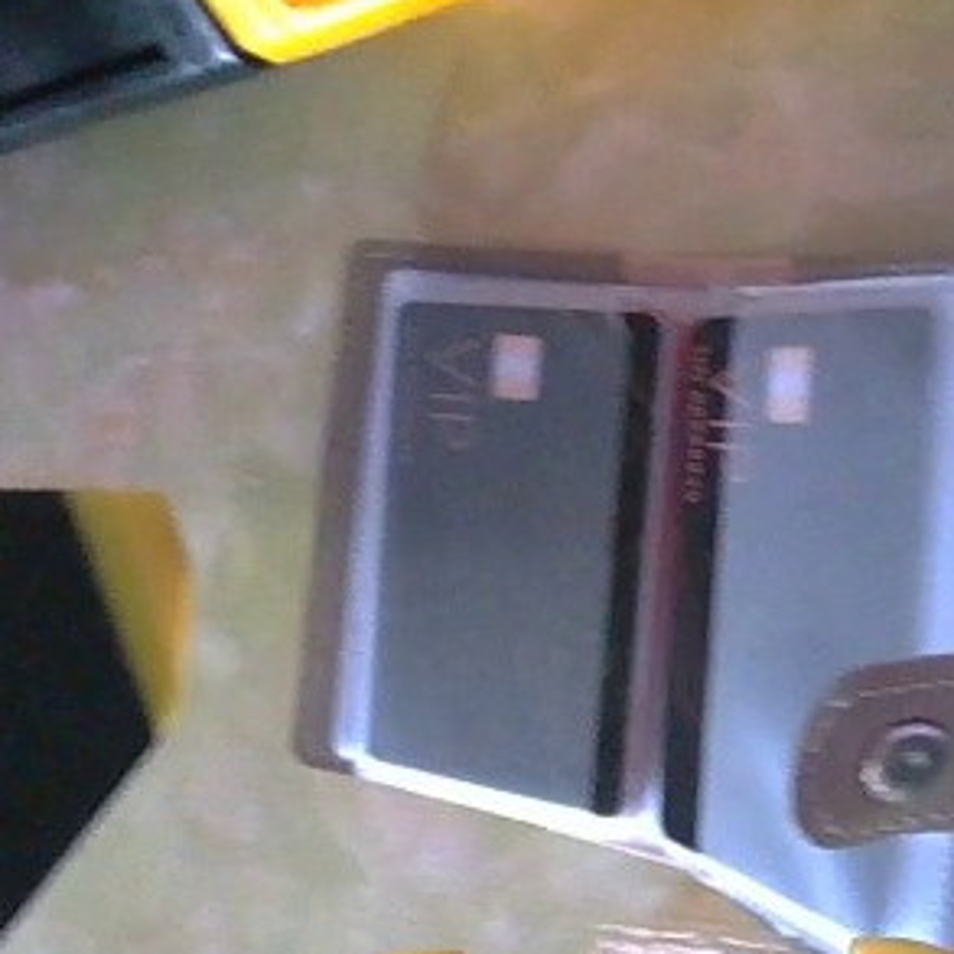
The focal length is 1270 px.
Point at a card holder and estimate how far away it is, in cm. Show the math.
Pixel: (695, 538)
Endpoints: (728, 892), (731, 260)
Size in the image = √((731 - 728)² + (892 - 260)²) = 632 px
Real size ≈ 10.3 cm
Distance from the camera = focal length × real size / size in the image = 1270 × 10.3 / 632 = 20.7 cm
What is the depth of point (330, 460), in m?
0.259
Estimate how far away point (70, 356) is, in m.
0.298
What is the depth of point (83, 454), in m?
0.297
